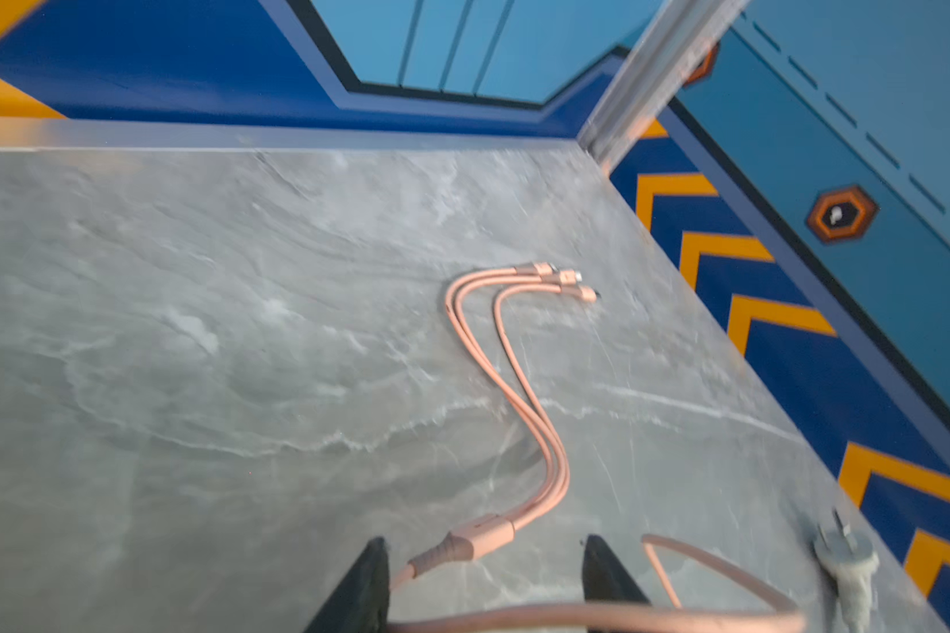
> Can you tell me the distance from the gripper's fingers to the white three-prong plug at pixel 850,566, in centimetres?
29.0 centimetres
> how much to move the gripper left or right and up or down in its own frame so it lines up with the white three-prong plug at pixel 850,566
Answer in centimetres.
23.1 centimetres to the right and 14.6 centimetres down
